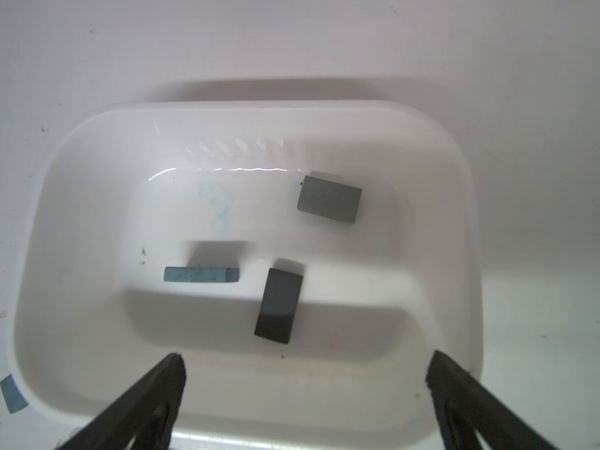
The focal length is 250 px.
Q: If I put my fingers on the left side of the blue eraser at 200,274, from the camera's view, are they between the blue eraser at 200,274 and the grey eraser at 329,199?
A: No
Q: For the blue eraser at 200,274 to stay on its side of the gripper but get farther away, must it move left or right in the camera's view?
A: Left
